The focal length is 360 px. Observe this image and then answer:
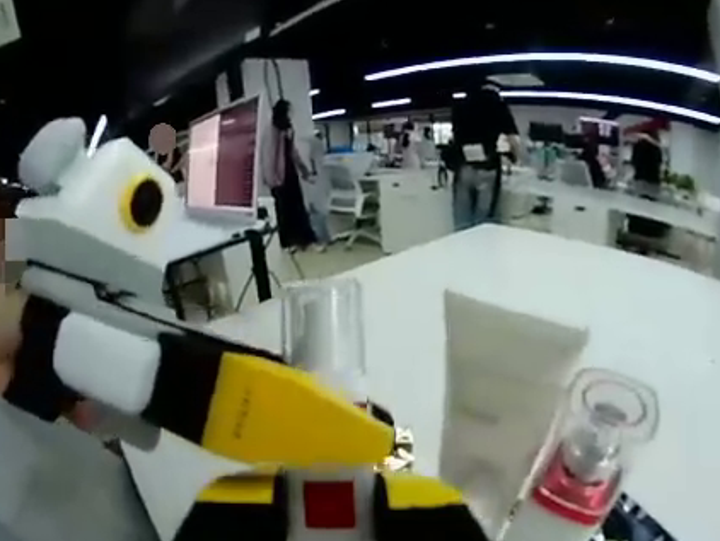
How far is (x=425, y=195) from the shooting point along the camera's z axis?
2761 mm

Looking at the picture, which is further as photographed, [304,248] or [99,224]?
[304,248]

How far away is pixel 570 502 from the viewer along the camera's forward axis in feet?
0.322

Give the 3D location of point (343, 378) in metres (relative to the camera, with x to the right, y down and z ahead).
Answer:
(-0.005, 0.032, 0.105)

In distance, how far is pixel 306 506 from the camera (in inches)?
3.43

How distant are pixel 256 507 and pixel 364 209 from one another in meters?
3.330

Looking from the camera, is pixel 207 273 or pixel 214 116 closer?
pixel 214 116

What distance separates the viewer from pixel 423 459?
272 mm

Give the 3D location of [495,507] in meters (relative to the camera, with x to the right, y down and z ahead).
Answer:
(0.063, 0.104, 0.126)

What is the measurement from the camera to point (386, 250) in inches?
126.05

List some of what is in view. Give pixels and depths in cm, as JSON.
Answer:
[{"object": "pink-collared pump bottle", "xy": [582, 458], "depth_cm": 10.1}, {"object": "red square label", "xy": [328, 490], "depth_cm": 8.9}, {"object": "tube", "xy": [500, 389], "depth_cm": 12.6}]

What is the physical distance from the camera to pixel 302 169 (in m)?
3.506

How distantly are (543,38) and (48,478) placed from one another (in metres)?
5.013

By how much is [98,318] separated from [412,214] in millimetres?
2909

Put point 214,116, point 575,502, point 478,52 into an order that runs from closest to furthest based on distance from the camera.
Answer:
1. point 575,502
2. point 214,116
3. point 478,52

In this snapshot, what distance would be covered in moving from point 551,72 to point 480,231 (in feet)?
14.704

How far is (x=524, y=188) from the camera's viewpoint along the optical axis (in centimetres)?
238.6

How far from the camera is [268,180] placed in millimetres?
3403
